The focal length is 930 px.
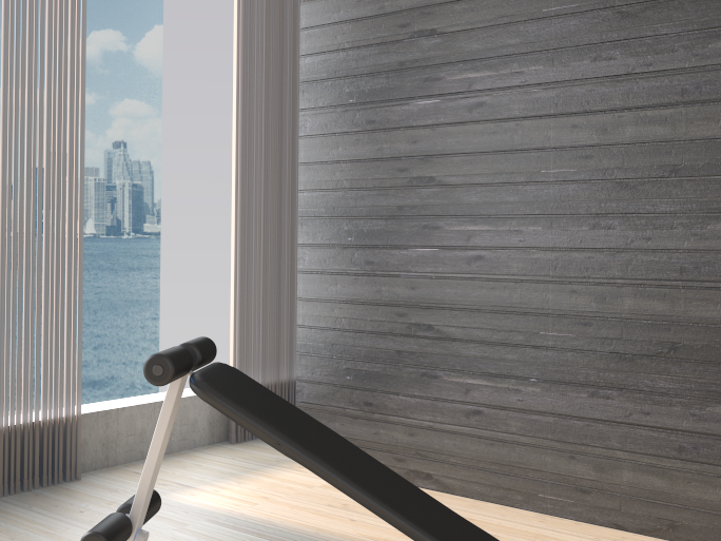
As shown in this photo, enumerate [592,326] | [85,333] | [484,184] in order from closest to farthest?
[592,326]
[484,184]
[85,333]

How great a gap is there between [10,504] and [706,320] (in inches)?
104

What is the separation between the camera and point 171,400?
2.49 metres

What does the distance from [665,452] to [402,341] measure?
115 cm

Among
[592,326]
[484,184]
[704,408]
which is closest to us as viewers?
[704,408]

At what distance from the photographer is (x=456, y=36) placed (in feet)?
12.6

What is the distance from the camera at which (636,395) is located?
3.44m

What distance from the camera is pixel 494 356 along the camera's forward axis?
377cm

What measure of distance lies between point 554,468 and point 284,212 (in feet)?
6.76

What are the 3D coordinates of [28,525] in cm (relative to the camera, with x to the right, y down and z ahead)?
(-119, 91, 331)

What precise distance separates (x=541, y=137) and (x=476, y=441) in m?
1.23

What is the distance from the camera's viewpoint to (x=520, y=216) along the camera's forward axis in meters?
3.70

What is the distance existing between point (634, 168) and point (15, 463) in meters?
2.67

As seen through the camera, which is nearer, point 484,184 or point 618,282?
point 618,282

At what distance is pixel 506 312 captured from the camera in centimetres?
374

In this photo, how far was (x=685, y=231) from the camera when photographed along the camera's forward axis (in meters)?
3.32

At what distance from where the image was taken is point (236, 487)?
3.91 m

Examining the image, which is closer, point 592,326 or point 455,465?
point 592,326

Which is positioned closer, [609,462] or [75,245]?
[609,462]

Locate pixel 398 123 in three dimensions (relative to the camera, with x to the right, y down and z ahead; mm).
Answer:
(164, -630, 4014)

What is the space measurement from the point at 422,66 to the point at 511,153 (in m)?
0.57

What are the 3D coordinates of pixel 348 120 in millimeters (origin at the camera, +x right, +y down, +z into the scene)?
(-55, -671, 4173)

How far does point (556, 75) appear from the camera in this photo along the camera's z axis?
11.8ft
